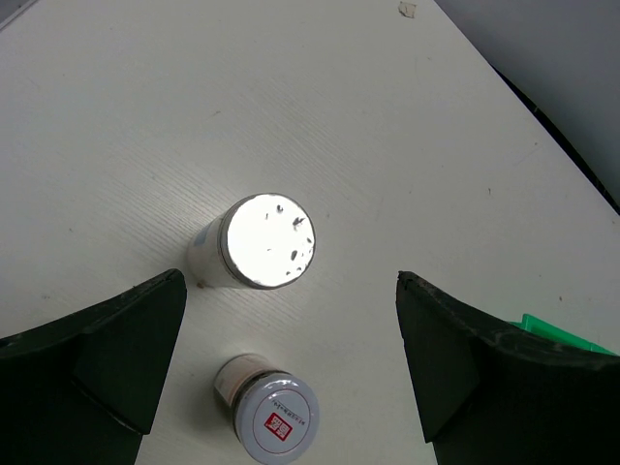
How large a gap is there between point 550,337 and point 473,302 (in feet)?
0.300

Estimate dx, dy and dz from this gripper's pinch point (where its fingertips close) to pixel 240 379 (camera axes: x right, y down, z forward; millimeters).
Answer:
(-43, 96, 149)

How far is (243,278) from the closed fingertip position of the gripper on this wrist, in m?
0.076

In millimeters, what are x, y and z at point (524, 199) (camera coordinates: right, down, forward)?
(326, -55, 554)

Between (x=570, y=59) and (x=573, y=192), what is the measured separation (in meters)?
0.204

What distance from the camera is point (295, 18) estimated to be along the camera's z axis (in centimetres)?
42.4

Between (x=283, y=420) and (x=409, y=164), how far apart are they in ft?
1.085

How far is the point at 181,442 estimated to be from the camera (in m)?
0.329

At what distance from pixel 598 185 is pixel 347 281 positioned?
56.0cm

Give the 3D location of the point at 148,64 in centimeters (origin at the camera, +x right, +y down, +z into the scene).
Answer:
(-14.4, -16.0, 35.2)

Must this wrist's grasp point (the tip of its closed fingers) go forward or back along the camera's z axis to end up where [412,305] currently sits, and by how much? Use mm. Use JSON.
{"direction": "back", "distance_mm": 22}

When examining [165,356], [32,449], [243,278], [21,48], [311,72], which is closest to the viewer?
[32,449]

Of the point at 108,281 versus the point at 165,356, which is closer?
the point at 165,356

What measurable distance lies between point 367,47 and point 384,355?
0.365m

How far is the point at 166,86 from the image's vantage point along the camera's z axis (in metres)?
0.356

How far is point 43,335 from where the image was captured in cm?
8.2

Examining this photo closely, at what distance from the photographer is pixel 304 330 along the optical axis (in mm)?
388

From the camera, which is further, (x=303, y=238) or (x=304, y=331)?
(x=304, y=331)

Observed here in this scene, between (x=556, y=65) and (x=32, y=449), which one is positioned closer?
(x=32, y=449)

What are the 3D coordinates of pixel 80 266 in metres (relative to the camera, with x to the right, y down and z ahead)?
(-0.183, 0.025, 0.311)

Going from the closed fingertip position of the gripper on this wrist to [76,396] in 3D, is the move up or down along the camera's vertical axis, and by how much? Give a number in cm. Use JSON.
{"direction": "down", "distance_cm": 1.7}

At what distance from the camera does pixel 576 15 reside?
47.9cm

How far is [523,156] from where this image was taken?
0.563m

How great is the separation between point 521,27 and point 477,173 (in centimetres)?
21.3

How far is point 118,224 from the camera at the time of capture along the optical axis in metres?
0.327

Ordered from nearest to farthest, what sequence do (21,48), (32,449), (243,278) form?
(32,449) → (243,278) → (21,48)

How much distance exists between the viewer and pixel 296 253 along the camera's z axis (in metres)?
0.232
